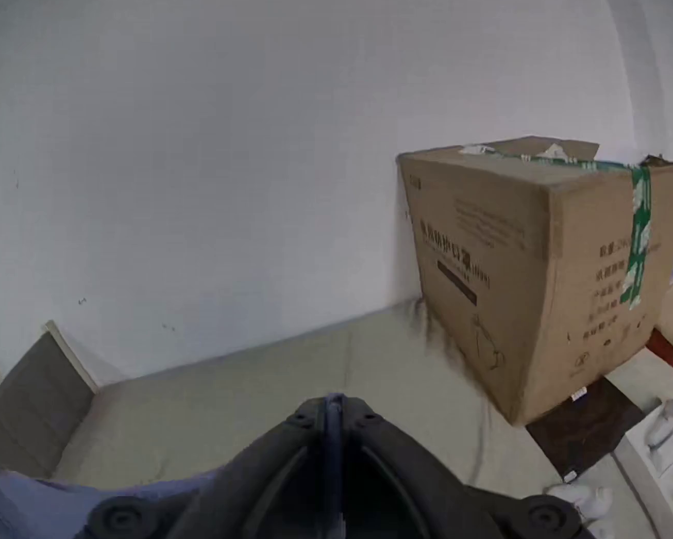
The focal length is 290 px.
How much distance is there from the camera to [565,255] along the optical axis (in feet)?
1.095

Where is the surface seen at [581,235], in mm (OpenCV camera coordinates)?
(352, -53, 324)

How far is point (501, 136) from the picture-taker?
2.673 ft

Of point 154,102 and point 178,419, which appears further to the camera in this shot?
point 178,419

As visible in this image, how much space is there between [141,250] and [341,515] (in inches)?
39.46

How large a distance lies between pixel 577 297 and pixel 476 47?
2.667 feet

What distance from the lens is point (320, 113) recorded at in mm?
757

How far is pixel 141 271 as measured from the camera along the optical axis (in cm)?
85.7

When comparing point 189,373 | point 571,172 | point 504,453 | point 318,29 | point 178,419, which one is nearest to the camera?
point 571,172

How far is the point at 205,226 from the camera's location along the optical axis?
0.838m

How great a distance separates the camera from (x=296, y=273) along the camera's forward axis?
0.939 meters

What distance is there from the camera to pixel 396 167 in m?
0.848

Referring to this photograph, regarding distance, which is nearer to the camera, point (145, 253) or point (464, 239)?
point (464, 239)

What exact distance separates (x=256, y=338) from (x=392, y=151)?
0.779 meters

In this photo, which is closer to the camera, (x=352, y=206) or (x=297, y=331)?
(x=352, y=206)

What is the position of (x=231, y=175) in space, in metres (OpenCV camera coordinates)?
(-0.305, -0.275, 0.792)

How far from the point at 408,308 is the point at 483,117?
691mm

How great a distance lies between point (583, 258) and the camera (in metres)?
0.340

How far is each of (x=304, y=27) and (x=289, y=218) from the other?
1.886 ft

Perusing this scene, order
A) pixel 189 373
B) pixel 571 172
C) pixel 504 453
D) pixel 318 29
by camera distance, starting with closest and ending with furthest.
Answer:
pixel 571 172 < pixel 504 453 < pixel 318 29 < pixel 189 373

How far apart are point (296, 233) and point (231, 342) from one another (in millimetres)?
473

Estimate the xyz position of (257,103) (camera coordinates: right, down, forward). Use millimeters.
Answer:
(-217, -467, 721)

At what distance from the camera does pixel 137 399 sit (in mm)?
866
